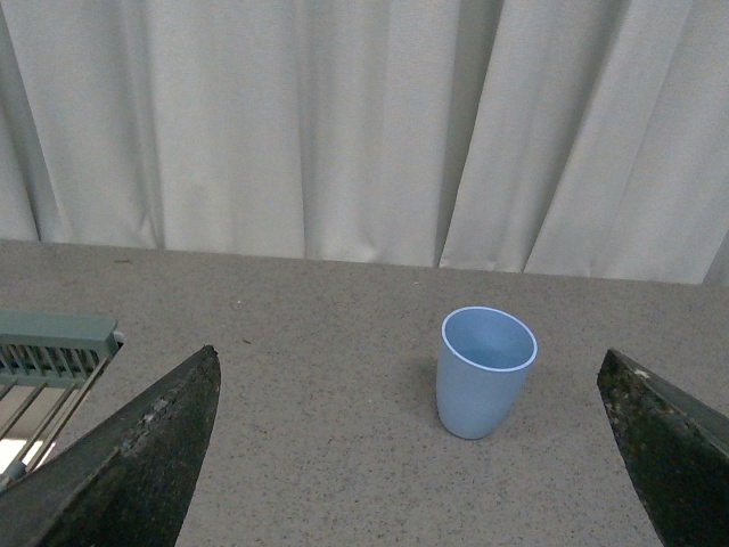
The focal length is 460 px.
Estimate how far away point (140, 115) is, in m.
0.577
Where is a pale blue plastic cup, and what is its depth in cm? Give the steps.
Location: (486, 347)
Edges: (478, 438), (493, 309)
Size in pixels = sqrt((493 - 478)^2 + (438 - 309)^2) = 130 px
Physical size ≈ 11.7 cm
Distance = focal length * physical size / size in pixels = 460 * 11.7 / 130 = 41.4 cm
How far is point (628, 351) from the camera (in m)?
0.539
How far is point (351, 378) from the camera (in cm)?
47.2
